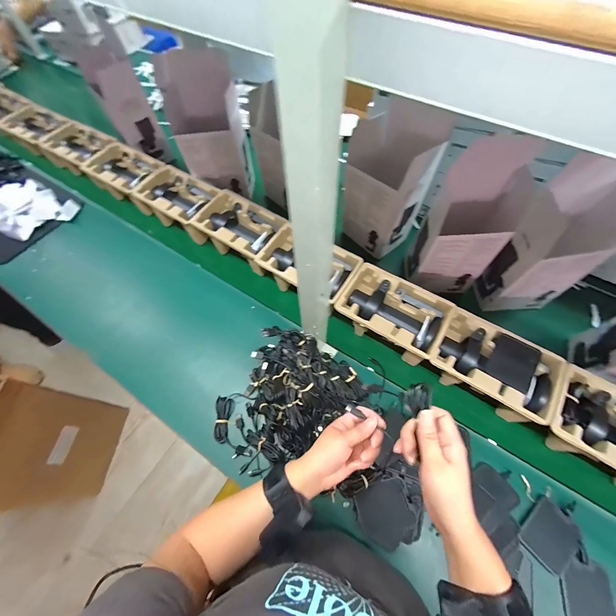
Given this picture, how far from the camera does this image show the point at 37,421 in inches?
36.22

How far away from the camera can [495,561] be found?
283 millimetres

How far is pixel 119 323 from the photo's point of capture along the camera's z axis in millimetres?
718

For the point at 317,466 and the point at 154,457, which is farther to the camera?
the point at 154,457

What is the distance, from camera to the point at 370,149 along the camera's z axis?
2.091 feet

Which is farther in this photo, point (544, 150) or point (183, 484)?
point (183, 484)

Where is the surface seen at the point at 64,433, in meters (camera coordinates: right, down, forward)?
(-0.845, 0.436, 1.004)

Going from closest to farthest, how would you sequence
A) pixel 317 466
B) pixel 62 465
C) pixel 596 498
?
pixel 317 466 → pixel 596 498 → pixel 62 465

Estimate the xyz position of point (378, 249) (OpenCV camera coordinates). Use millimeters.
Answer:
(187, -157, 768)

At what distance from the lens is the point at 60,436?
0.989 meters

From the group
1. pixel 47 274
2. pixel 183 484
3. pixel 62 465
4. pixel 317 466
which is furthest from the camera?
pixel 183 484

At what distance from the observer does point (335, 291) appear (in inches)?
26.00

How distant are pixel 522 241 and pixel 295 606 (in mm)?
671

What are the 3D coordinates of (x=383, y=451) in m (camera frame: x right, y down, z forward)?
(0.149, 0.282, 0.567)

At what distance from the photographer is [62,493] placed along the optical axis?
103.4 centimetres

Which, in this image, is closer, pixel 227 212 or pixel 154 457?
pixel 227 212

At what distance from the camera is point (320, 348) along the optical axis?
2.236 ft

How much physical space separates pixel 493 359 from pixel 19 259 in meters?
1.268

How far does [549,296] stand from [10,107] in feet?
5.821

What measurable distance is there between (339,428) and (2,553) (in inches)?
67.77

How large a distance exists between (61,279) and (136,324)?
0.962 feet

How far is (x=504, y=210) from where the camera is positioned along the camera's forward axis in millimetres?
616

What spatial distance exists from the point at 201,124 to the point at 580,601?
4.273 ft
